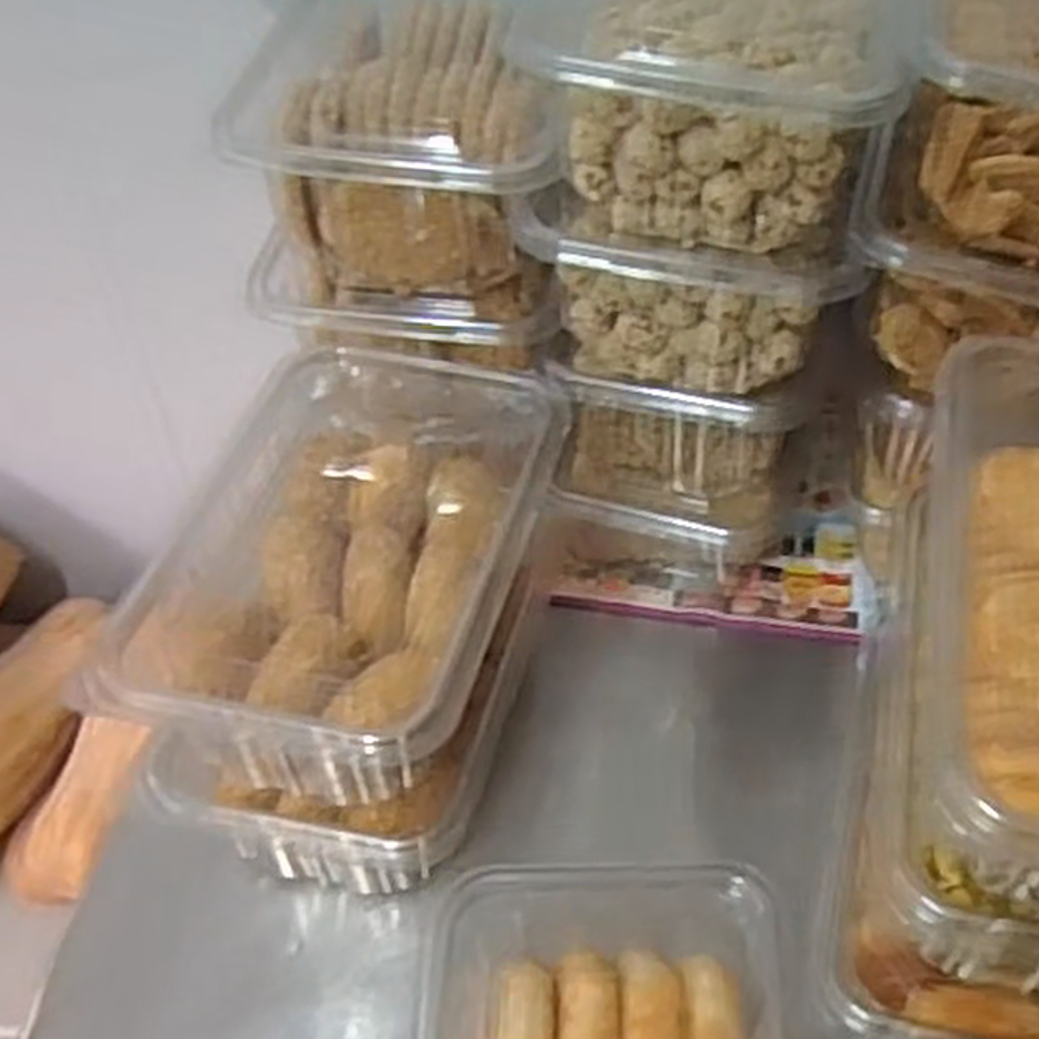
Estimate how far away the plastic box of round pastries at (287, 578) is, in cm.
53.0
